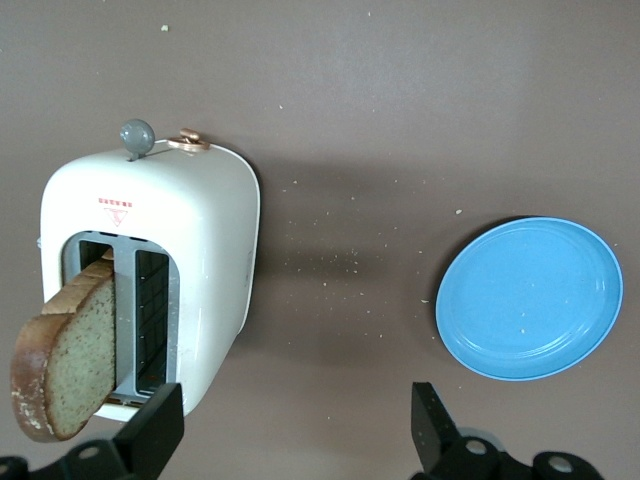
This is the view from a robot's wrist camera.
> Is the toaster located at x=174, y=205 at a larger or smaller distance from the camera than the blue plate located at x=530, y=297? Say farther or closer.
closer
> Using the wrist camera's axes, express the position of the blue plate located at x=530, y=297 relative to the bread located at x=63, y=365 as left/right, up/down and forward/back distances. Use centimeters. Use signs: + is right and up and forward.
(40.0, 1.6, 19.6)
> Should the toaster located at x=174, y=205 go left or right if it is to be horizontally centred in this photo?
right
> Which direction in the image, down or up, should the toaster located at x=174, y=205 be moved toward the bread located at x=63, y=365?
down
